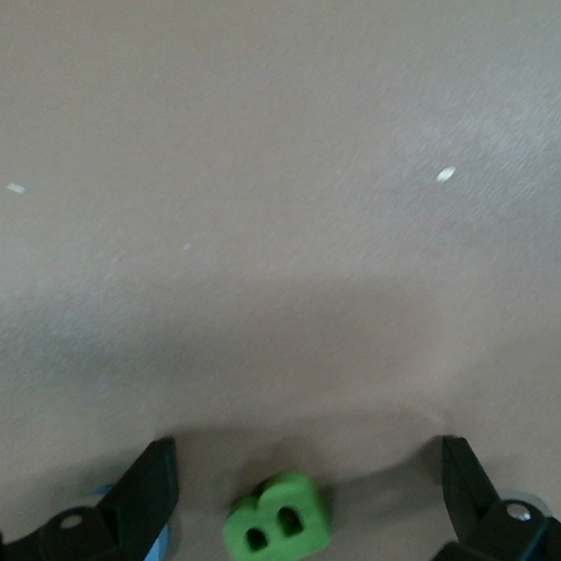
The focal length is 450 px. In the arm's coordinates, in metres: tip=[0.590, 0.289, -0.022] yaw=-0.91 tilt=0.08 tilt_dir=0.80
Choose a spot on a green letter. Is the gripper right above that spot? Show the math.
Green letter: at (276, 521)
Spot straight below the gripper: (309, 446)
Gap right in the image ≈ -0.009 m
Gap up in the image ≈ -0.013 m
Image right, in the arm's axes = (cos(yaw), sin(yaw)) = (cos(-0.91), sin(-0.91)) = (0.614, -0.790)
Image up, in the arm's axes = (-sin(yaw), cos(yaw)) = (0.790, 0.614)
Move = gap right × image right + gap up × image up = -0.009 × (0.614, -0.790) + (-0.013) × (0.790, 0.614) = (-0.016, -0.001) m
New position = tip + move = (0.590, 0.289) + (-0.016, -0.001) = (0.574, 0.288) m
Distance to move = √((-0.016)² + (-0.001)²) = 0.016 m
Lined up (within 0.02 m)? 0.016 < 0.02, so yes
